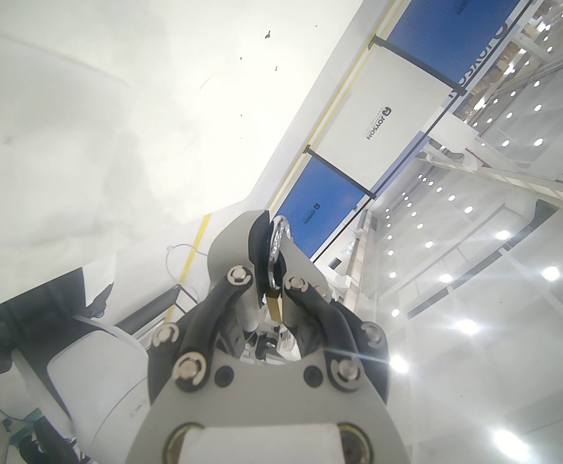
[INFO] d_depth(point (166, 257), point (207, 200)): 1.440 meters
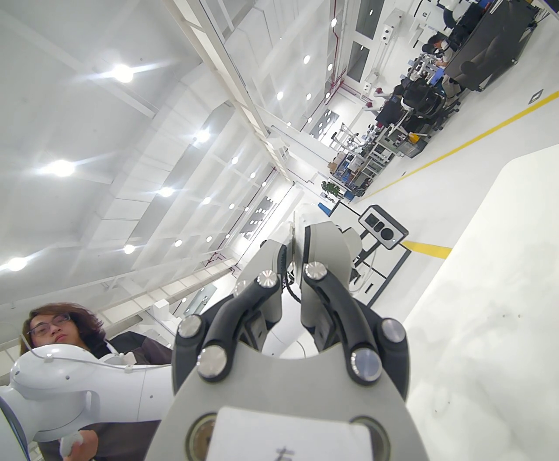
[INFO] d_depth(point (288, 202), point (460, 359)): 7.164 meters
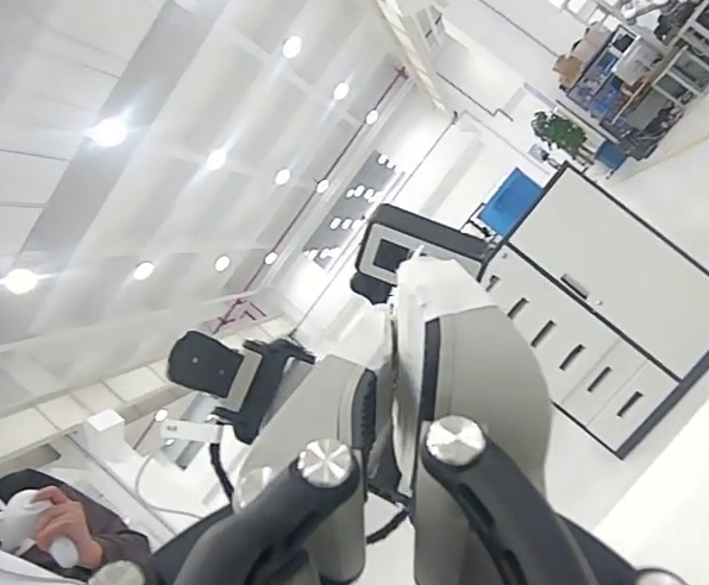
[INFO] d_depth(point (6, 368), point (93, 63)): 1.270 meters
